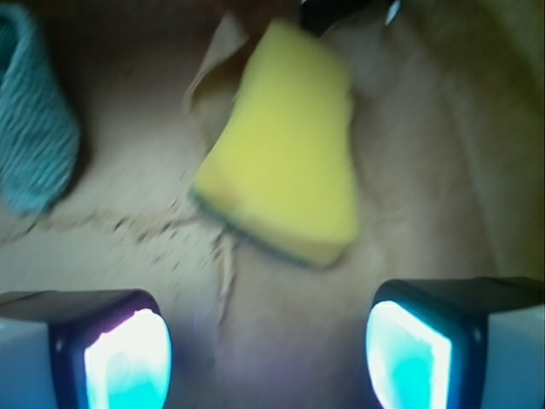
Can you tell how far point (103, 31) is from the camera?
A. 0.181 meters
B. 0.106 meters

B.

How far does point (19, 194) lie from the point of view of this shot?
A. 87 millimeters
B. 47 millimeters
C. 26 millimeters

A.

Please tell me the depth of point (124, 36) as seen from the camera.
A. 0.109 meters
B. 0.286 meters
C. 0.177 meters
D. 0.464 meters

A.

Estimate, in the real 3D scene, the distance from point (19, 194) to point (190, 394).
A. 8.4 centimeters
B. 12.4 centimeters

A.

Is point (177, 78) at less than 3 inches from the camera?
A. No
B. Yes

A.

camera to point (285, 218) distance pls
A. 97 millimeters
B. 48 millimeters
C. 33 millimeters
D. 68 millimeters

D.

